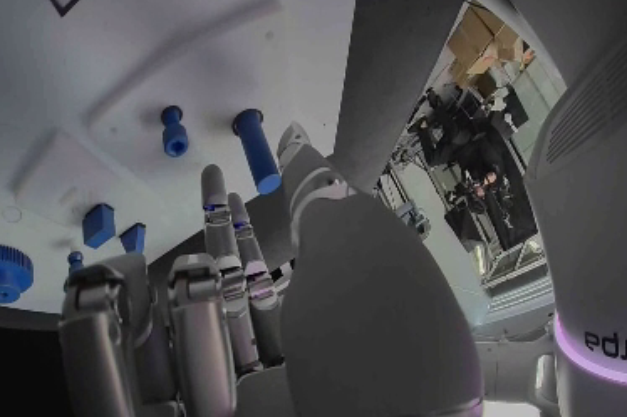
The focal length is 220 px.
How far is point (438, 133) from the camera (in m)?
2.404
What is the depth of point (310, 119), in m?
0.184
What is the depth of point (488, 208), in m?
2.269
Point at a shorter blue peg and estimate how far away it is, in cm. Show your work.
Location: (171, 131)
Endpoints: (173, 106), (176, 156)
Span in pixels = √((176 − 173)² + (156 − 106)²) = 50 px
Real span ≈ 2.3 cm
Distance = focal length × real span / span in pixels = 220 × 2.3 / 50 = 10.1 cm
